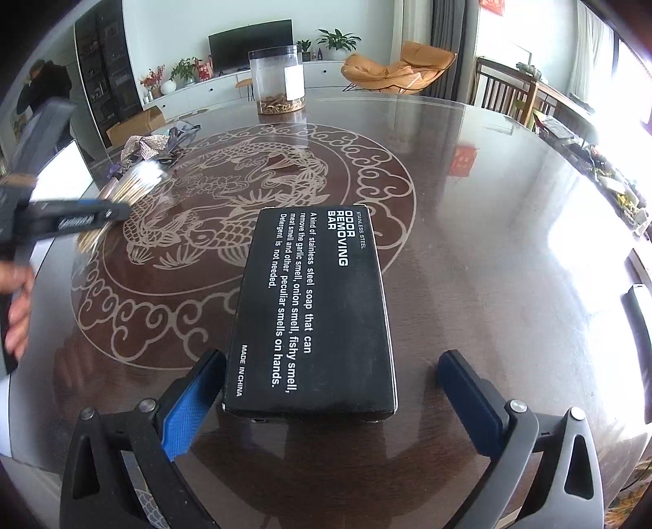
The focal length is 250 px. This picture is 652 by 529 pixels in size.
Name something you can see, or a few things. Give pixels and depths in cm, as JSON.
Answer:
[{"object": "round brown patterned worktop", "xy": [489, 264], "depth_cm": 15.1}, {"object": "flat black box", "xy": [313, 317], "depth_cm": 9.7}]

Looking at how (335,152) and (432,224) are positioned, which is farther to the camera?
(335,152)

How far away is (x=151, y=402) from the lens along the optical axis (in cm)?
6.4

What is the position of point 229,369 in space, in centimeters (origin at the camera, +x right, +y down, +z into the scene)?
(-3.7, 3.4, 8.3)

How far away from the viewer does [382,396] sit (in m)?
0.078

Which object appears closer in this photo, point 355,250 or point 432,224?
point 355,250

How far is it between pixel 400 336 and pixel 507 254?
0.116 m

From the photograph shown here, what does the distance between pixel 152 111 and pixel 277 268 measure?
3.053 meters

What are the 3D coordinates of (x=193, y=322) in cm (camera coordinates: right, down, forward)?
(-7.9, 2.6, 12.9)

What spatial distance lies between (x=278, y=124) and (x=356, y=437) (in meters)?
0.363

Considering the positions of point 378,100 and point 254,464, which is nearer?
point 254,464

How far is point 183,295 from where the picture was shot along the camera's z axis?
5.50 inches

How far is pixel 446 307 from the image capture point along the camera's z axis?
0.435 feet

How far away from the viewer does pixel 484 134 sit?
314mm

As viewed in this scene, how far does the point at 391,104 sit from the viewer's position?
366 millimetres

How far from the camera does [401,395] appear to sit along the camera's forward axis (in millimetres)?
106

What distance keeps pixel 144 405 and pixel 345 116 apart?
0.385 meters

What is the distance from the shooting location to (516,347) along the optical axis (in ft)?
0.377
